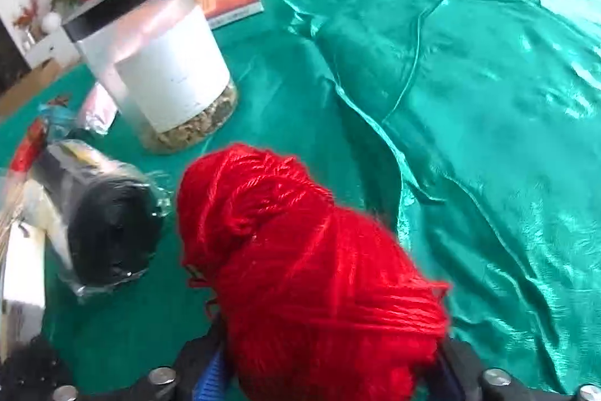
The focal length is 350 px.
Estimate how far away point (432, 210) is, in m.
0.153
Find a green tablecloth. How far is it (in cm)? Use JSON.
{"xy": [552, 129], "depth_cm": 16.9}
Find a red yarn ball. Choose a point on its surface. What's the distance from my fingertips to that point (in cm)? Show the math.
Where the fingertips would meet: pixel (326, 314), depth ≈ 12.9 cm
Red yarn ball: pixel (311, 274), depth ≈ 8.9 cm
Forward = object depth − fingertip depth = 8.9 − 12.9 = -4.0 cm
Right of the fingertips ≈ -0.4 cm
Down from the fingertips ≈ -2.2 cm
Total distance = √(forward² + right² + down²) = √((-4.0)² + (-0.4)² + (-2.2)²) = 4.6 cm
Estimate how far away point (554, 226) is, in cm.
13.5
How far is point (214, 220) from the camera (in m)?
0.107
